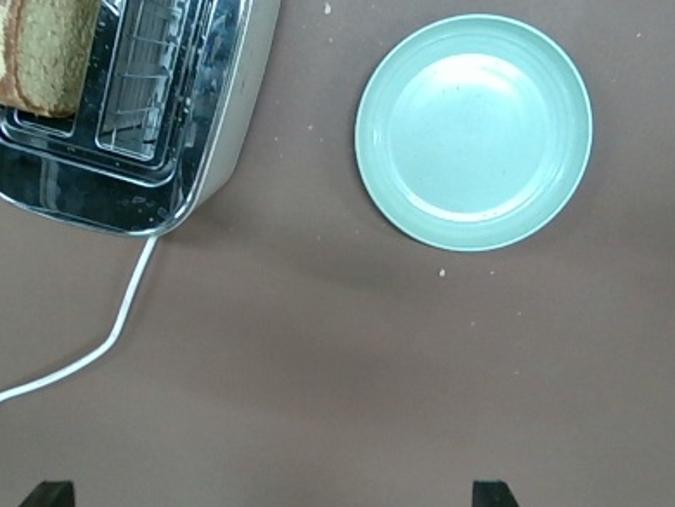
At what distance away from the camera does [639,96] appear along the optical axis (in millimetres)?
579

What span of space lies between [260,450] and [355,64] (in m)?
0.381

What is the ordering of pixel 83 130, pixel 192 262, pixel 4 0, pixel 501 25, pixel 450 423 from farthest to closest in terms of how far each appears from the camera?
pixel 450 423
pixel 192 262
pixel 501 25
pixel 83 130
pixel 4 0

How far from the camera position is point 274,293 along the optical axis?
0.624 metres

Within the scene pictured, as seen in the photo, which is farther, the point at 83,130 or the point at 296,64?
the point at 296,64

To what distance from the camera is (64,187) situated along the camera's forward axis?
0.415 metres

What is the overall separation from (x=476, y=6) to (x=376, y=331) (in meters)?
0.301

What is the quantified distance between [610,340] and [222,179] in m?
0.388

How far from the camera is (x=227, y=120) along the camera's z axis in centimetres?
43.7

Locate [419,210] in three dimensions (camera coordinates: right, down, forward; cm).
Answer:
(7.2, -3.8, 59.4)

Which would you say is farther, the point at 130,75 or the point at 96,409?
the point at 96,409

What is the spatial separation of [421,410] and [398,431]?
0.101 feet

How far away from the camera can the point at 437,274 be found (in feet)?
2.033

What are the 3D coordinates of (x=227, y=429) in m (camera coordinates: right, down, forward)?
(-0.109, 0.174, 0.661)

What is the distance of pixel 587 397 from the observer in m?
0.650

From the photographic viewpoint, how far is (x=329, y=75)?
0.574 m

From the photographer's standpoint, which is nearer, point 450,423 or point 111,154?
point 111,154

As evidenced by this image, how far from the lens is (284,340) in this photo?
25.06 inches

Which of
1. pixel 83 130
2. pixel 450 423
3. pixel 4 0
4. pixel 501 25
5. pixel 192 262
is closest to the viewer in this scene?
pixel 4 0

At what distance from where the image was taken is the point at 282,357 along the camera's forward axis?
0.641 metres

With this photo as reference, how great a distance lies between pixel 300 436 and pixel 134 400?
0.167m

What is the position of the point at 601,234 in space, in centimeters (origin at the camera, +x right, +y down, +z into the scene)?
(23.8, -1.7, 61.0)

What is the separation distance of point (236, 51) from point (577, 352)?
1.414ft
